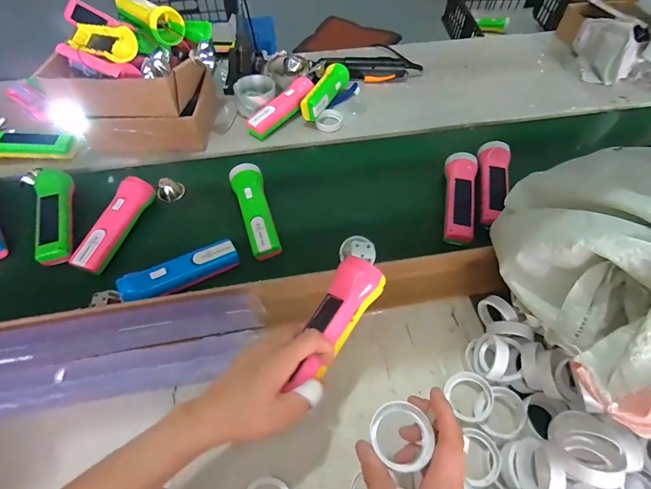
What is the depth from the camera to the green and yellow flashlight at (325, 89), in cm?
72.3
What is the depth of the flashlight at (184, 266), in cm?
49.2
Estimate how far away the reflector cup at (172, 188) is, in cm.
60.6
